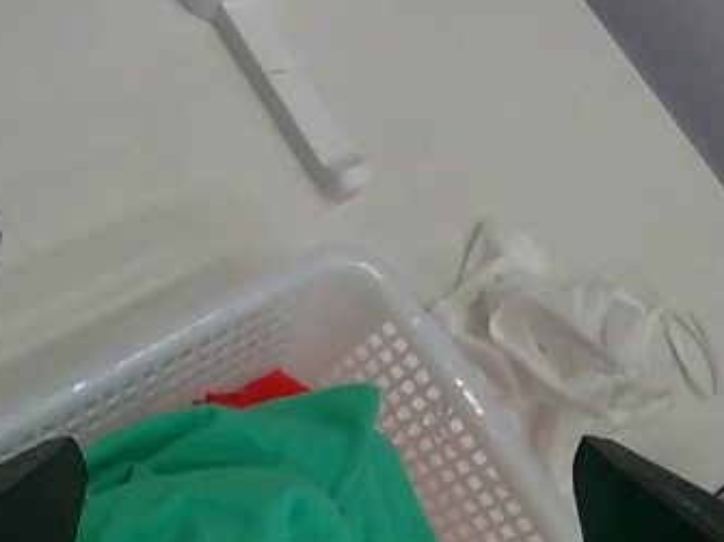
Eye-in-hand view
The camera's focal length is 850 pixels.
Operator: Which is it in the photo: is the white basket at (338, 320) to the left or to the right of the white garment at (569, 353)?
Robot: left
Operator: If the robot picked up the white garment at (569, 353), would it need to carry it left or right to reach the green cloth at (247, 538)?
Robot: left
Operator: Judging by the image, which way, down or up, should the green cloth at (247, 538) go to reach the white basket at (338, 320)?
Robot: up
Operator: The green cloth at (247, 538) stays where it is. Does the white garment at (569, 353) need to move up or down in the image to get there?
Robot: down
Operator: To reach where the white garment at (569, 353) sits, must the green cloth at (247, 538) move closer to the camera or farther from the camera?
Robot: farther
